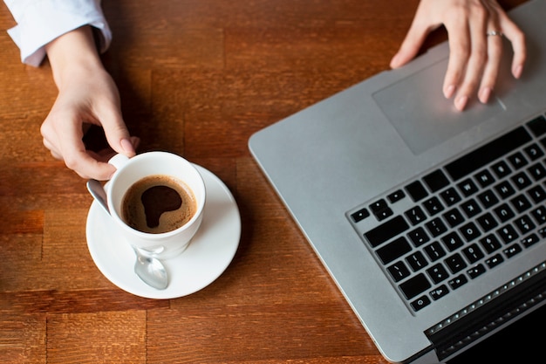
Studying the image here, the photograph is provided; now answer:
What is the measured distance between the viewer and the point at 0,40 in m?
0.77

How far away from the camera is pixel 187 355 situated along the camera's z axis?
2.07ft

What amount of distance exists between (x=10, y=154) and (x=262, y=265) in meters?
0.35

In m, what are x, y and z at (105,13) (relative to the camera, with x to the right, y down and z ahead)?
(-0.24, -0.24, 0.80)

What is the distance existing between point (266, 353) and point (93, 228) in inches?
9.8

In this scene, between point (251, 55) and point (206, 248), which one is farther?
point (251, 55)

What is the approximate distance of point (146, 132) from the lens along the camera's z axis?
0.74 metres

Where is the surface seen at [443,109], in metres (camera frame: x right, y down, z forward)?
(0.24, -0.10, 0.77)

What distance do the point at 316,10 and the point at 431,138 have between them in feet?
0.87

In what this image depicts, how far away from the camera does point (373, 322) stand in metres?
0.64

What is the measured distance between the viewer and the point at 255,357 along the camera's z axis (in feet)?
2.09

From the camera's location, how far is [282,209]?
2.35 feet

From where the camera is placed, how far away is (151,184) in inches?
24.8

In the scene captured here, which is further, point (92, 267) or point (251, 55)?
point (251, 55)

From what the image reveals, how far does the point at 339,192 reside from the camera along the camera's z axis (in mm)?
698

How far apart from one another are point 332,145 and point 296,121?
0.19ft

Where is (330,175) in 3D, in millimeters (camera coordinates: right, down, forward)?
(73, -9, 708)

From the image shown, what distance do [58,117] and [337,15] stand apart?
1.41ft

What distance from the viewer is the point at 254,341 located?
0.65 metres

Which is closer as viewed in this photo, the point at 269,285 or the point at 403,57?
the point at 269,285

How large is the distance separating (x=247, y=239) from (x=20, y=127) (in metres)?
0.33
